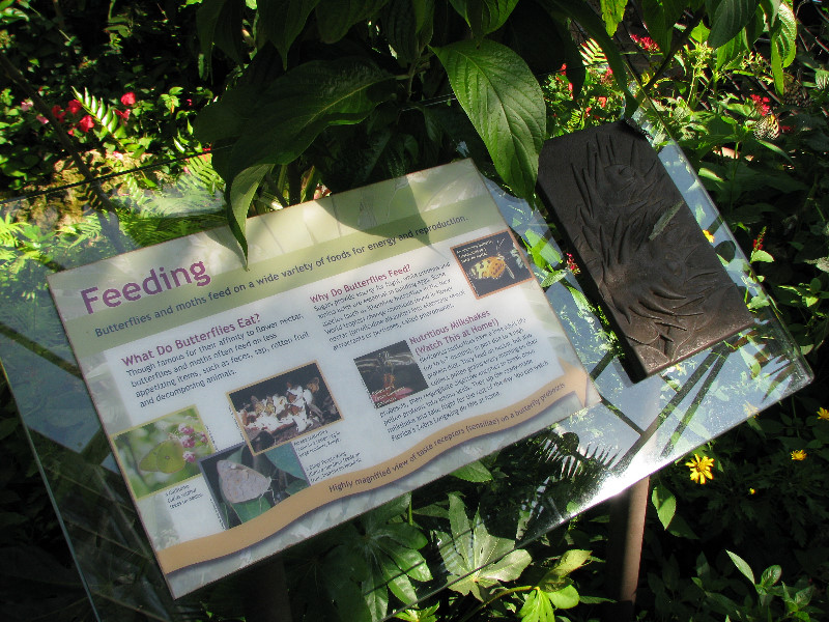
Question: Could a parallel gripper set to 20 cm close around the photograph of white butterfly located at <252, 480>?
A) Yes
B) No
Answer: A) Yes

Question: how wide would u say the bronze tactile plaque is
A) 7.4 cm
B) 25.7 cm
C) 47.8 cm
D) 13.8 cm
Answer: D) 13.8 cm

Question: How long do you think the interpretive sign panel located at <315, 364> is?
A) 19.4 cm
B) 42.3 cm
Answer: B) 42.3 cm

